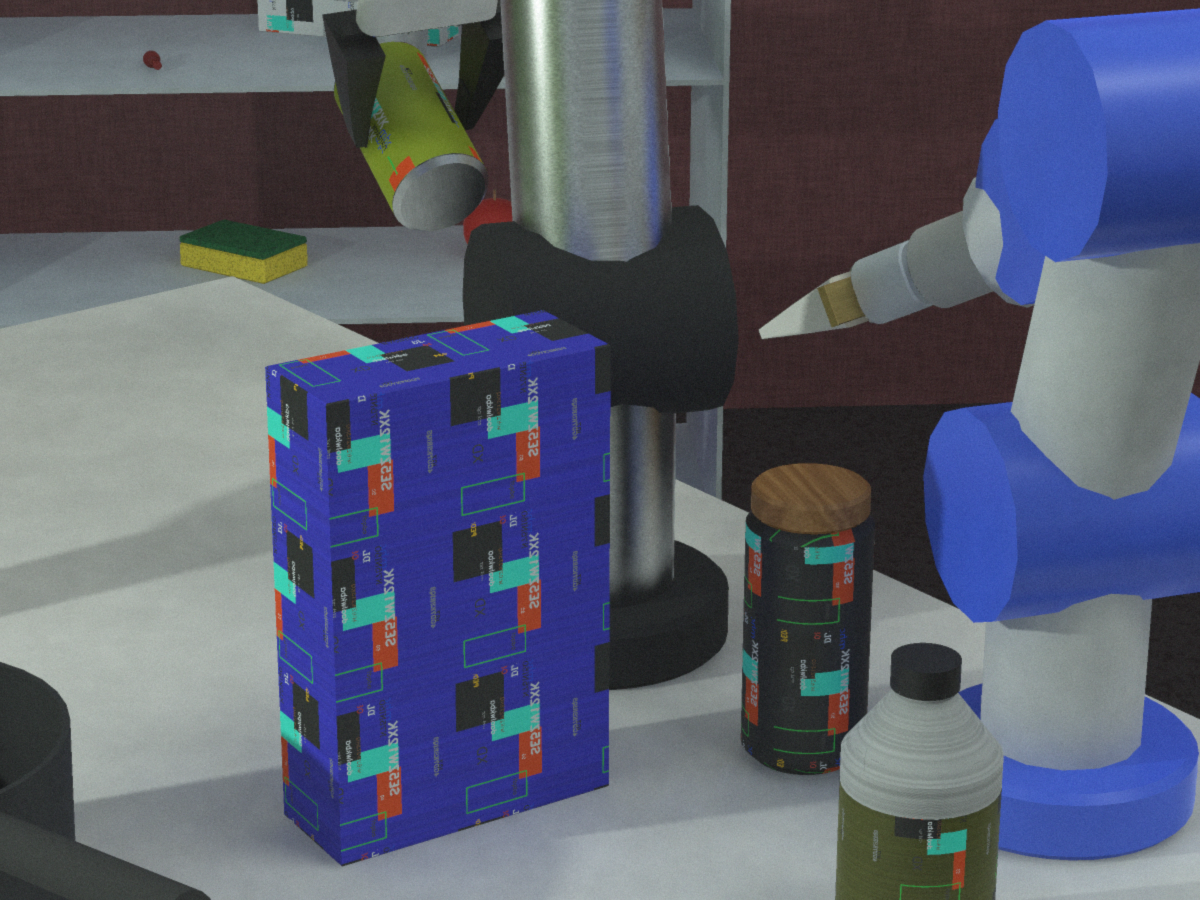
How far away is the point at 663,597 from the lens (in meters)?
1.55

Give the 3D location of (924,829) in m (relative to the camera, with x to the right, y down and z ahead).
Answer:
(0.137, 0.160, 1.223)

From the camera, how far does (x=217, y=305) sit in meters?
2.12

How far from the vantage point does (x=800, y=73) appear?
3.57 m

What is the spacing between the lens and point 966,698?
4.732 feet

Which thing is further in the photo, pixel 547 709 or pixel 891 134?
pixel 891 134

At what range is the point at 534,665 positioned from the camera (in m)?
1.38

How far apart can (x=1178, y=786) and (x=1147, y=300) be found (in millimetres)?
257

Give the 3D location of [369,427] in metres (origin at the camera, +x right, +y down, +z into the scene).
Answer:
(-0.102, -0.010, 1.286)

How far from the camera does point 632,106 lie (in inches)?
57.76

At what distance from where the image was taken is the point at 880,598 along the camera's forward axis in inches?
64.49

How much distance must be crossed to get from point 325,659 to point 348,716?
29 mm

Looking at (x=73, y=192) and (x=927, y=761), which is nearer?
(x=927, y=761)

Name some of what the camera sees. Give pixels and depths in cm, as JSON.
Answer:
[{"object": "jar", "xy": [806, 615], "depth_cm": 140.3}, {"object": "bottle", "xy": [919, 789], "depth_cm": 121.6}]

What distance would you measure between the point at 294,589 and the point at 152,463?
0.51 meters

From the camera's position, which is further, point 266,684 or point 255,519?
point 255,519

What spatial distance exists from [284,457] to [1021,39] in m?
0.38

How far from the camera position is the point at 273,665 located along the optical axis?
1.56 m
